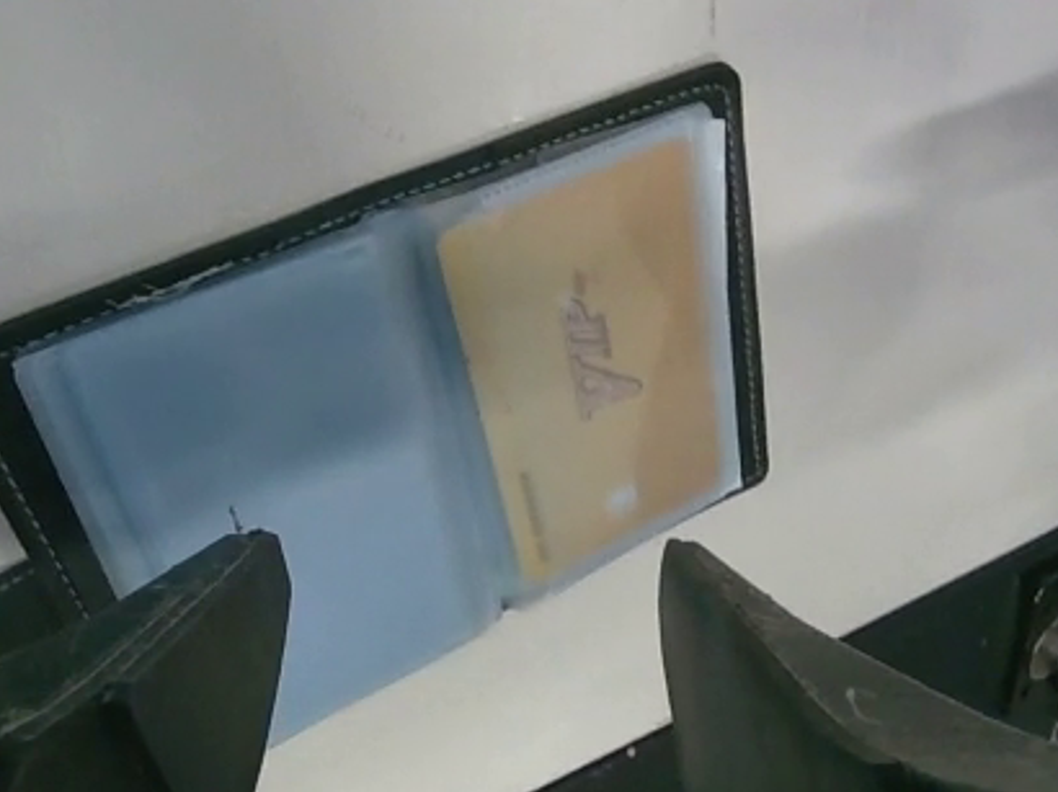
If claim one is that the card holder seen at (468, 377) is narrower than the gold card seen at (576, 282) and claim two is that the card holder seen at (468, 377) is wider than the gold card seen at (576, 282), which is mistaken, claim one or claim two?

Claim one.

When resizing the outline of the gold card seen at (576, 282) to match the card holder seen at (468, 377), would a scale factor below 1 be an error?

Yes.

